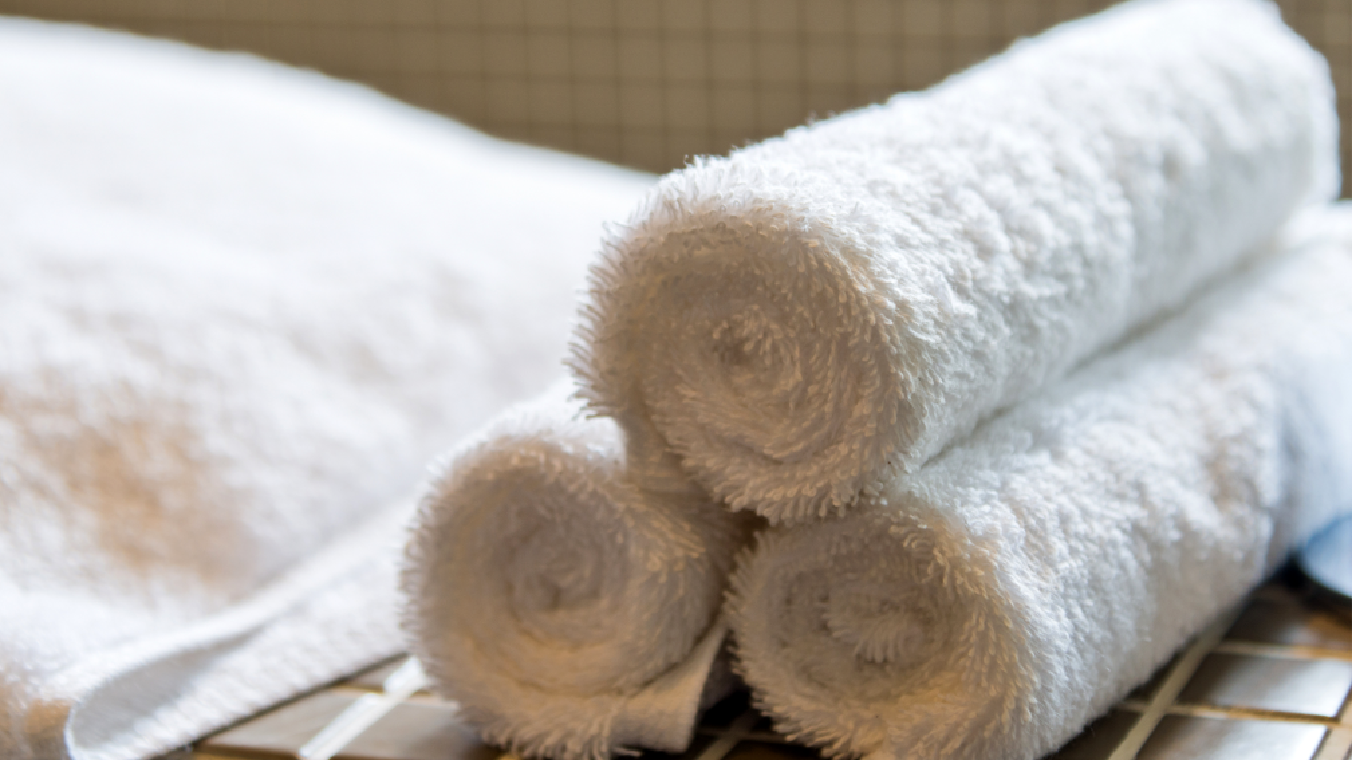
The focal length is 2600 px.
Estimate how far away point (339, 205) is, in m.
0.975
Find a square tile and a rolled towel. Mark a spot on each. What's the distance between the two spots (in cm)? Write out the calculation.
Square tile: at (1230, 749), depth ≈ 69.4 cm
Rolled towel: at (953, 243), depth ≈ 64.6 cm
Gap across the image ≈ 15.9 cm
Depth gap = 69.4 − 64.6 = 4.8 cm
Straight-line distance = √(gap across the image² + depth gap²) = √(15.9² + 4.8²) = 16.6 cm
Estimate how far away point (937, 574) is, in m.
0.646
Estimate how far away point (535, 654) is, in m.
0.700
